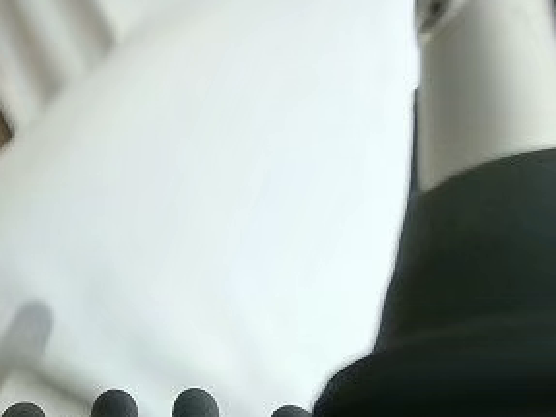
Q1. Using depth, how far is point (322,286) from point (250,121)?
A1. Estimated: 111 millimeters.

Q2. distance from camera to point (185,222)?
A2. It's roughly 303 millimeters from the lens.

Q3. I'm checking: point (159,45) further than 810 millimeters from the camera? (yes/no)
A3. No.

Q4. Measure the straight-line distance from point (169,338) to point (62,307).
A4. Roughly 55 millimeters.

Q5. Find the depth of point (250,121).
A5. Somewhere near 358 millimeters.

